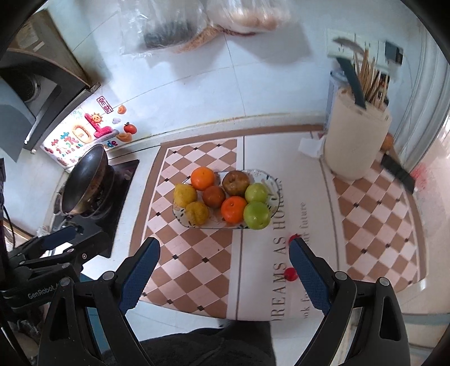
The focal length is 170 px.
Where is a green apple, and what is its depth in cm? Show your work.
Pixel: (256, 214)
Edges: (256, 201), (256, 229)
Apparent size = 229 - 201 = 28 px
Actual size ~ 5.8 cm
Depth = focal length * actual size / apparent size = 170 * 5.8 / 28 = 35.2 cm
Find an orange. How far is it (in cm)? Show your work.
Pixel: (202, 177)
Edges: (191, 184), (213, 171)
Apparent size = sqrt((213 - 191)**2 + (184 - 171)**2) = 26 px
Actual size ~ 6.5 cm
Depth = focal length * actual size / apparent size = 170 * 6.5 / 26 = 42.5 cm
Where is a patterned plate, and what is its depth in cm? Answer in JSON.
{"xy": [216, 221], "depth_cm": 42.2}
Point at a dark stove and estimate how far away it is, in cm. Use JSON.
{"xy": [107, 221], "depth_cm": 52.9}
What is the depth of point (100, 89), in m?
0.409
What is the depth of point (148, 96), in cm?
47.0
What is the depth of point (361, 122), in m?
0.248
